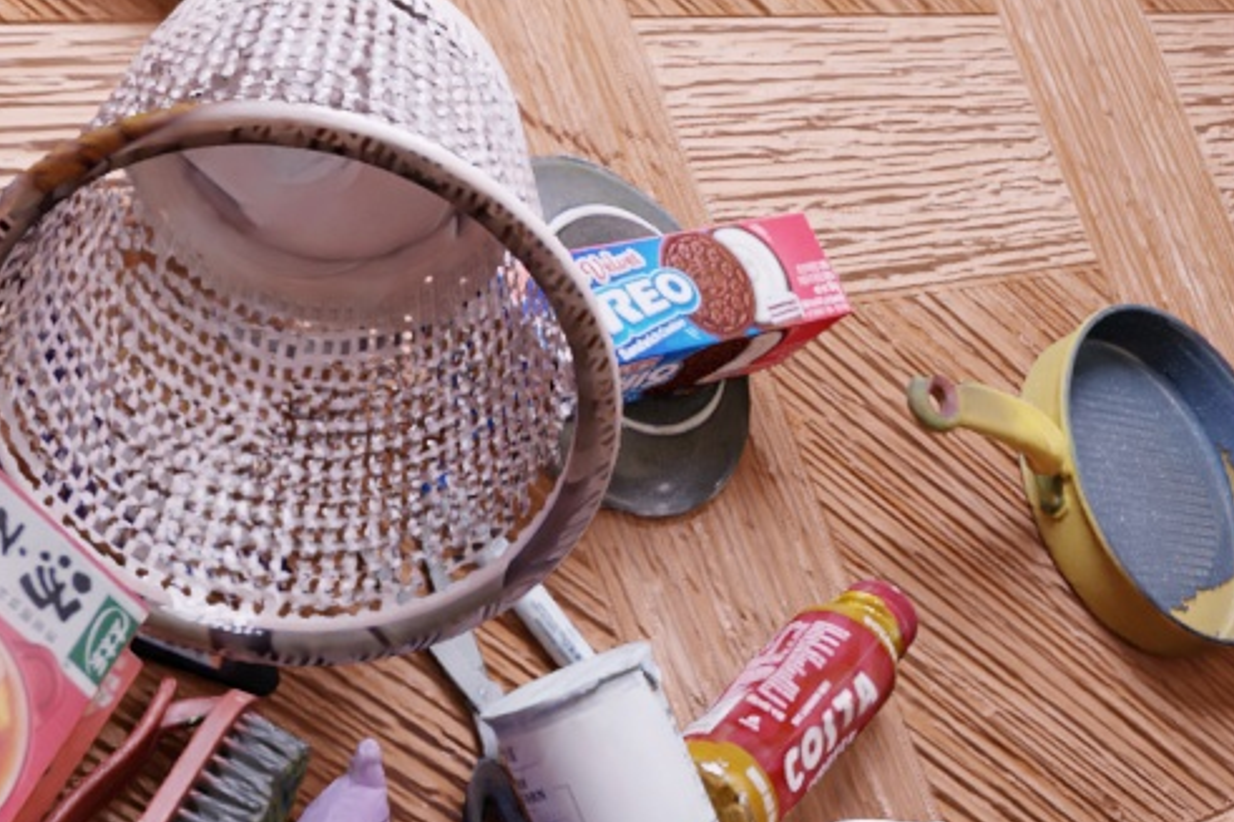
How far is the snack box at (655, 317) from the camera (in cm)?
99.3
